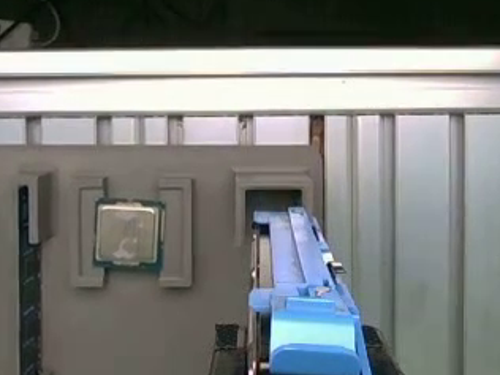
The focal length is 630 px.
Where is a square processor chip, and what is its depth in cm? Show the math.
Location: (127, 233)
Edges: (96, 232), (162, 235)
Size in pixels = √((162 − 96)² + (235 − 232)²) = 66 px
Real size ≈ 3.5 cm
Distance = focal length × real size / size in pixels = 630 × 3.5 / 66 = 33.4 cm
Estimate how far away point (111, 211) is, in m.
0.331
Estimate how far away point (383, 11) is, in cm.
119.3
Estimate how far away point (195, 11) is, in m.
1.183
